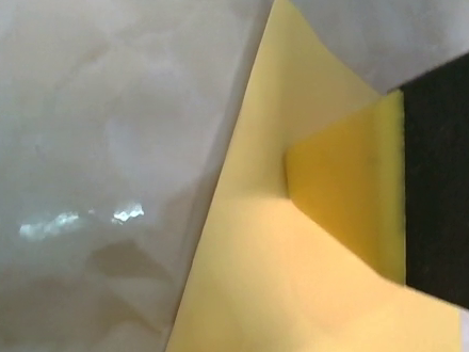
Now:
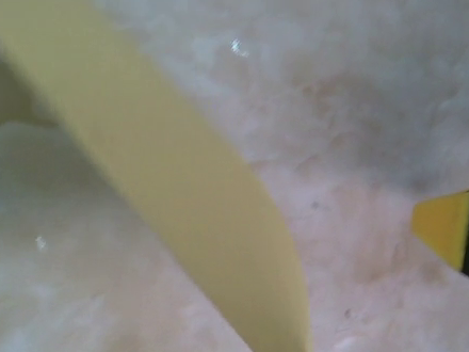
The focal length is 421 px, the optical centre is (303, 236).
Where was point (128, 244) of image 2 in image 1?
out of view
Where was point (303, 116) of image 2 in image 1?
out of view
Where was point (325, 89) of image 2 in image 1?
out of view
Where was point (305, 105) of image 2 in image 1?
out of view
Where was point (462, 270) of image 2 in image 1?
moved
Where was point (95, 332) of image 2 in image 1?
out of view
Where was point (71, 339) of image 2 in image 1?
out of view
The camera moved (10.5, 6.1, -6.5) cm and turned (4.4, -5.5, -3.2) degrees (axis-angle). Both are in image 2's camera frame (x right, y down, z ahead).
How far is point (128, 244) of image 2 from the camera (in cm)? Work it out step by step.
In image 1: out of view, so can't triangulate
Depth ~ 18.8 cm
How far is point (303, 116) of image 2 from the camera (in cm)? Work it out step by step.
In image 1: out of view, so can't triangulate
Depth ~ 24.2 cm
